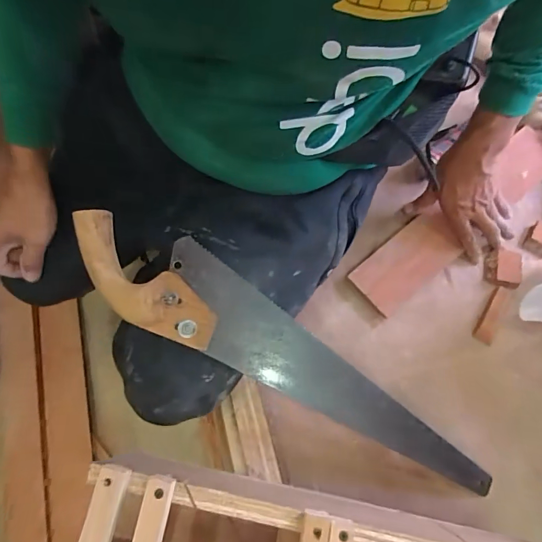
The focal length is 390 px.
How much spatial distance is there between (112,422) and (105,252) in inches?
22.27

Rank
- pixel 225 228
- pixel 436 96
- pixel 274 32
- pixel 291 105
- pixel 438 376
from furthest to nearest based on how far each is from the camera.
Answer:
pixel 438 376 → pixel 225 228 → pixel 436 96 → pixel 291 105 → pixel 274 32

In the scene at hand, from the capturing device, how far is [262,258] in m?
0.452

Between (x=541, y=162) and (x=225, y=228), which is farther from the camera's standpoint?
(x=541, y=162)

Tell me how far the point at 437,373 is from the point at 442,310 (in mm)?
91

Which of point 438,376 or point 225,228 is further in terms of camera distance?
point 438,376

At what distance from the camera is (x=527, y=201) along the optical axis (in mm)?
630

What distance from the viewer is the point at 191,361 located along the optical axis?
0.422m

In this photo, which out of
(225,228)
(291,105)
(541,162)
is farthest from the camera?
(541,162)

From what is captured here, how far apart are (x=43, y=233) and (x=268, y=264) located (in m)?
0.294

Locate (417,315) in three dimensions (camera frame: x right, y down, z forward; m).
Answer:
(0.212, 0.065, 0.570)

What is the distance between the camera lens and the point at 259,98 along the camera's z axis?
0.328 meters

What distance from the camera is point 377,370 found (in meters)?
0.547

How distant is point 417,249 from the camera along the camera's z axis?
0.599 m

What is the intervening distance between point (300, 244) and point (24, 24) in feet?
1.248

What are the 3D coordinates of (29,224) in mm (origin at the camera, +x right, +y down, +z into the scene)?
(-300, -58, 490)

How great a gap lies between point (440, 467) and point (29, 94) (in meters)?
0.652

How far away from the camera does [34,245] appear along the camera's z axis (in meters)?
0.500

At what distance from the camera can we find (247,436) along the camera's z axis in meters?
0.474

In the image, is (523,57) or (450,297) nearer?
(523,57)

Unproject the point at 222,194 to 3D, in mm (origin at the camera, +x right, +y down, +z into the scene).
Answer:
(-58, -92, 472)

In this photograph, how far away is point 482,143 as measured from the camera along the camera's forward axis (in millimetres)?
493

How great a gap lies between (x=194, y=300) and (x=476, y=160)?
1.300ft
